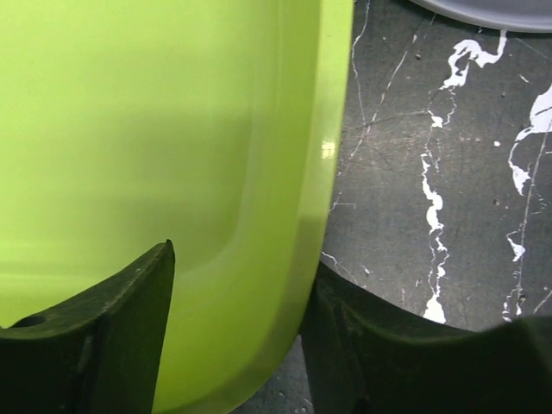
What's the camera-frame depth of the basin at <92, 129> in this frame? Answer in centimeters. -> 17.5
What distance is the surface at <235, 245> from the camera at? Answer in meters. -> 0.179
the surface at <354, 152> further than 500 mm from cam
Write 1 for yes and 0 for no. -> 0
